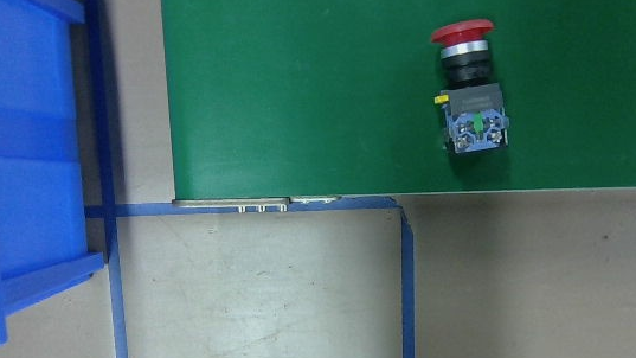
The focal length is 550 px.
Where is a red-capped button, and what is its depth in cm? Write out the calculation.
Pixel: (467, 31)
Endpoints: (431, 39), (492, 26)
Size in the image = √((492 - 431)² + (39 - 26)²) = 62 px
Physical size ≈ 3.9 cm
Distance from the camera = focal length × physical size / size in the image = 550 × 3.9 / 62 = 34.6 cm
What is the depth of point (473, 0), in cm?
35.5
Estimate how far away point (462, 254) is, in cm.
44.9
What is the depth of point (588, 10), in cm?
35.6
